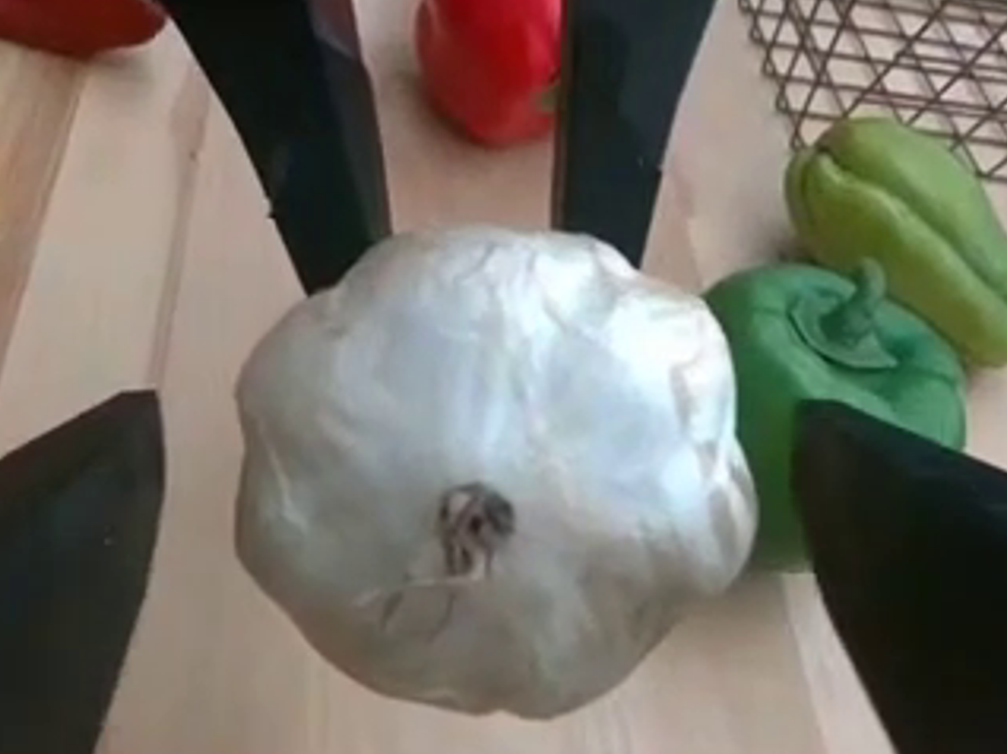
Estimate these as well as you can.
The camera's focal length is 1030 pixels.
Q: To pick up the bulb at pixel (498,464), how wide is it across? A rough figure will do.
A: 2 inches
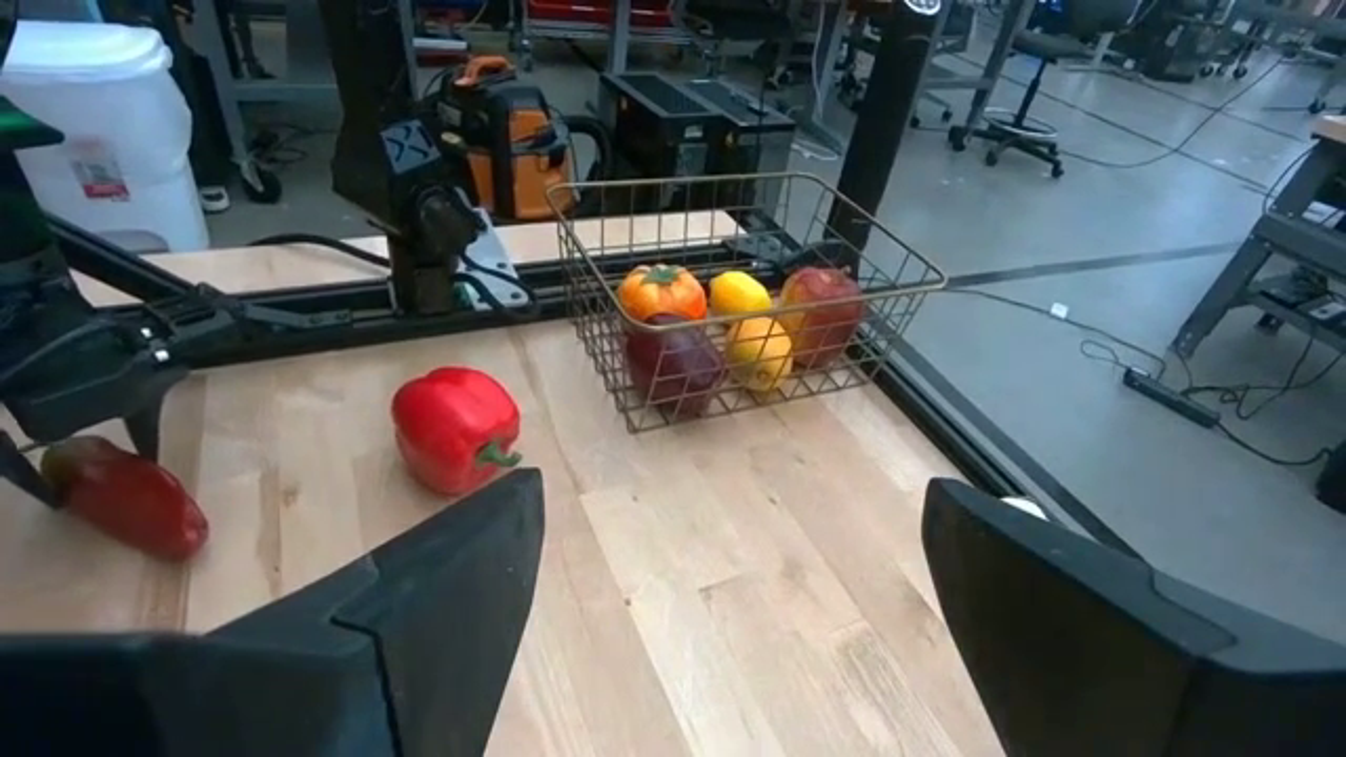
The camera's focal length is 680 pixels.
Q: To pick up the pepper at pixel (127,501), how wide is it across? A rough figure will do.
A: 2 inches
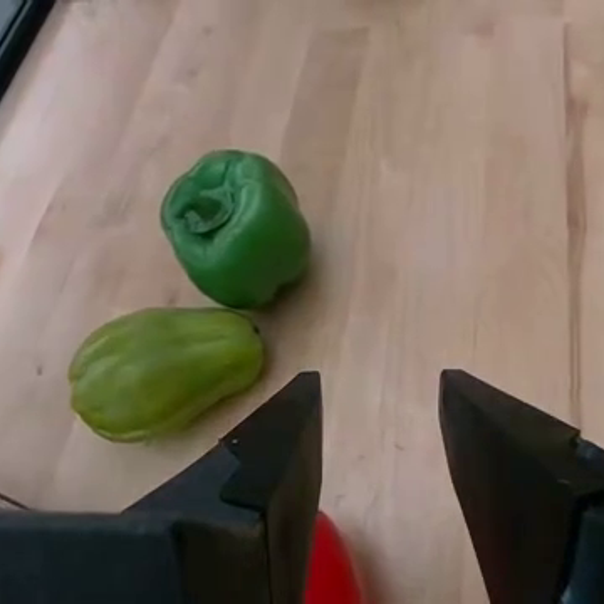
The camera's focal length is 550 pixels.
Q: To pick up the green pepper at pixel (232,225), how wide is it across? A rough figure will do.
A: 3 inches
